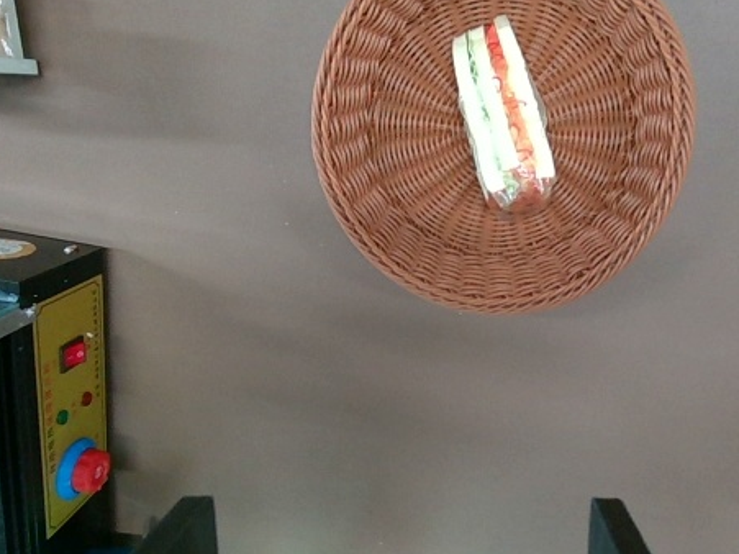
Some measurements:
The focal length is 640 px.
Which edge of the image, left or right, is the gripper closer to than the sandwich is?
left
To move the sandwich away from the middle of the image, do I slide it left or right?
right
